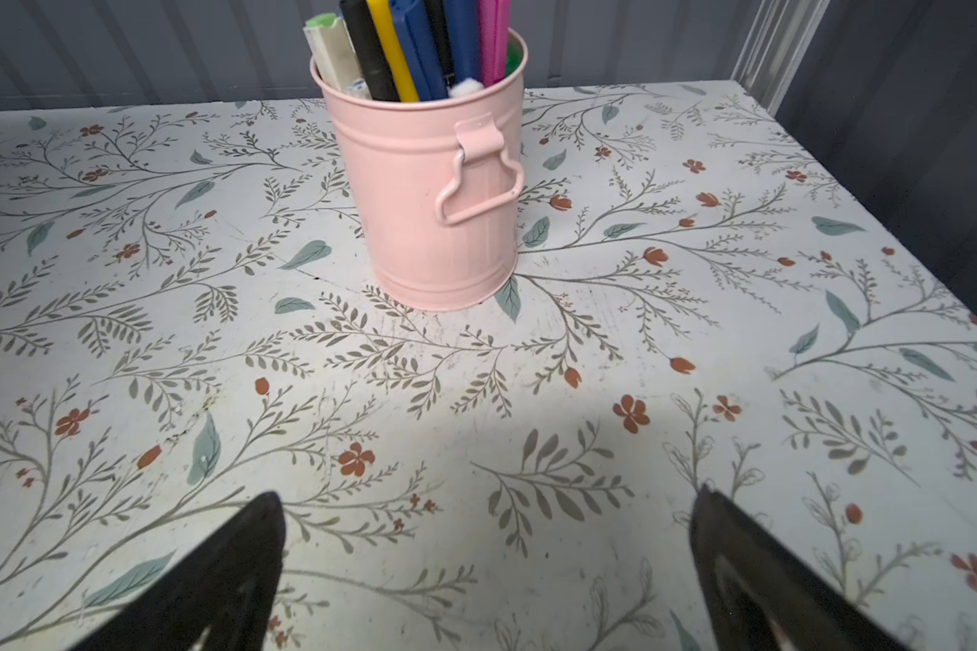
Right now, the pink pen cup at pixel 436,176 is 11.9 centimetres from the gripper tips.
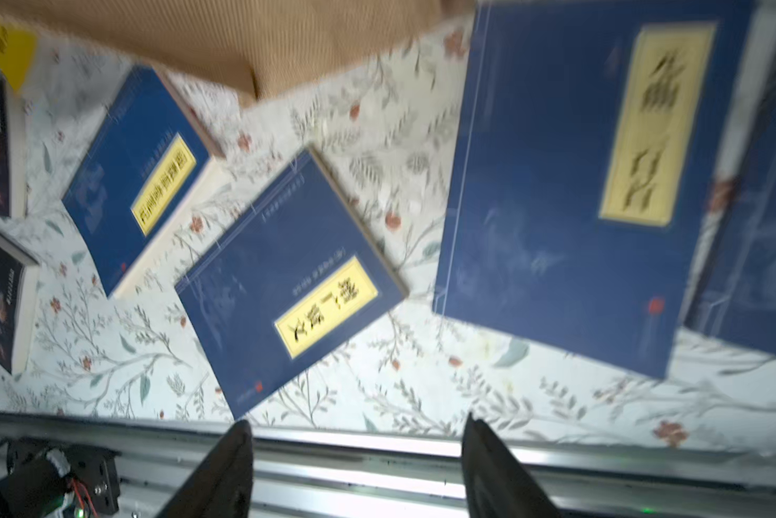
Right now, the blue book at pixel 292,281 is 20.6 centimetres from the gripper tips.
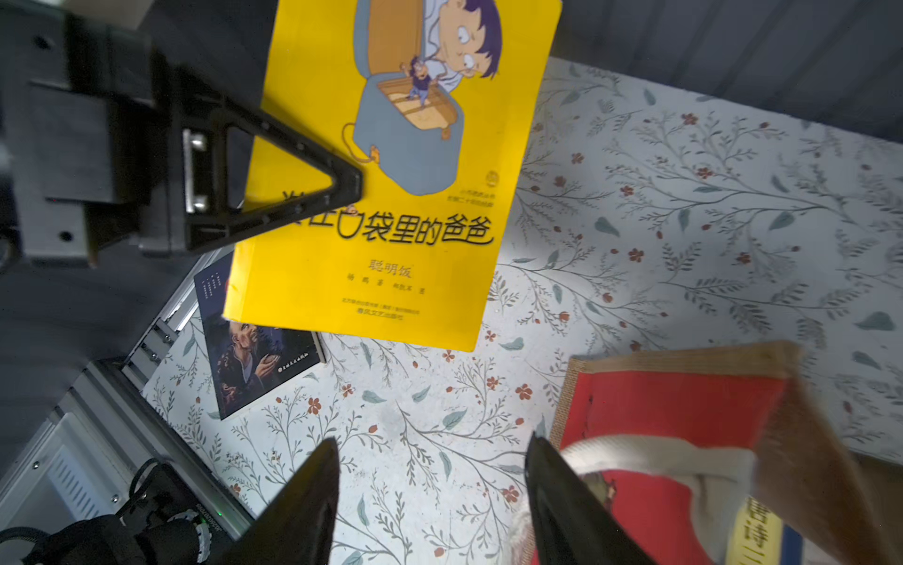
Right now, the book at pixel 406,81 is 15.6 centimetres from the gripper tips.
